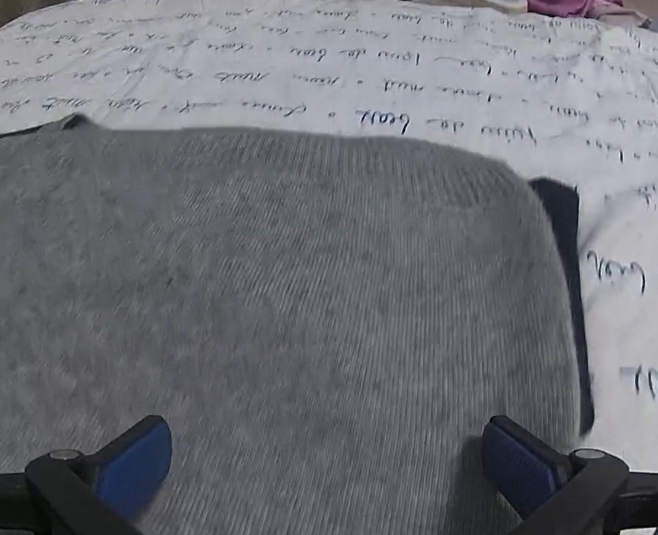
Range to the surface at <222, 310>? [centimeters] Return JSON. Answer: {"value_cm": 18.6}
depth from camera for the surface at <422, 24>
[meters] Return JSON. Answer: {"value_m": 0.528}
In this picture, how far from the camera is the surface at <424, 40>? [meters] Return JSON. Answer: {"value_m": 0.485}
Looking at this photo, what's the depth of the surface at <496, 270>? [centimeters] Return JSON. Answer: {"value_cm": 20.7}
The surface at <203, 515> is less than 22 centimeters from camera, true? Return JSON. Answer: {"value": true}
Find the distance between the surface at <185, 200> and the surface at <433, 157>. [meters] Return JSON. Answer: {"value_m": 0.125}
